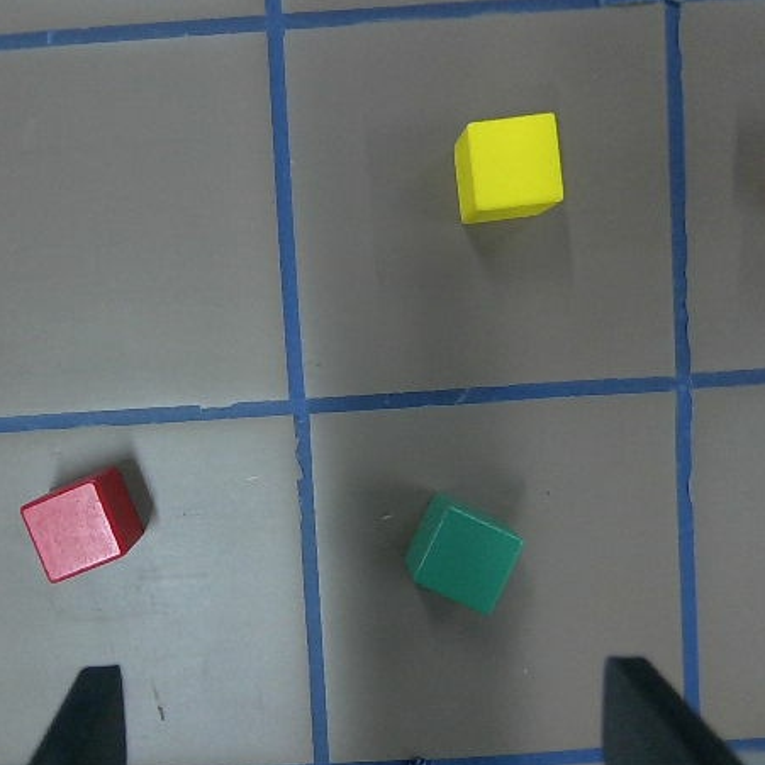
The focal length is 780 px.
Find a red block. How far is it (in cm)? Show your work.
Position in the image: (85, 524)
Endpoints: (34, 546), (133, 504)
Apparent span = √((133 - 34)² + (546 - 504)²) = 108 px
Real span ≈ 6.3 cm
Depth = focal length · real span / apparent span = 780 · 6.3 / 108 = 45.5 cm
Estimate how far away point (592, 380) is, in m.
0.49
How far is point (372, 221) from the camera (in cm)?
49.1
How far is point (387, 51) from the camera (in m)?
0.48
